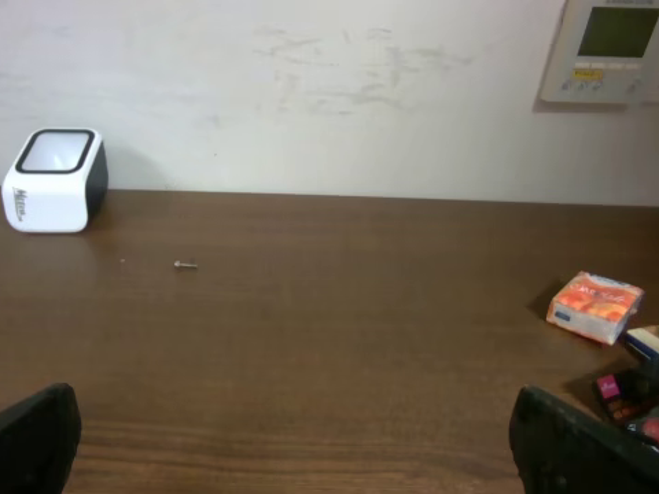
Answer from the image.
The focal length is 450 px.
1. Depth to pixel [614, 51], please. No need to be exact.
57 centimeters.
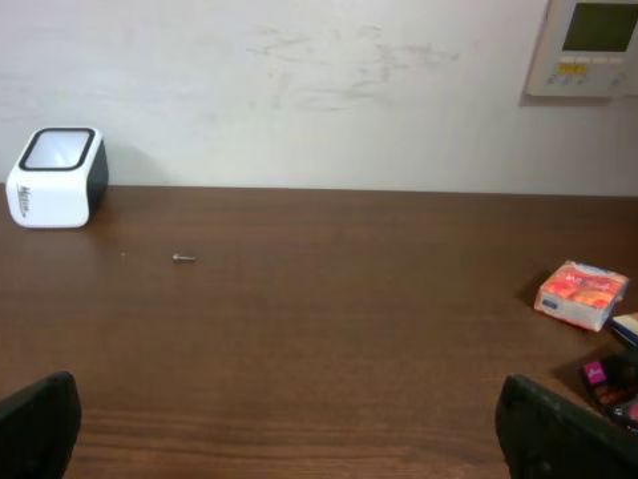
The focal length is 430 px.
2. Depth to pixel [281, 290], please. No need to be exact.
41 centimeters.
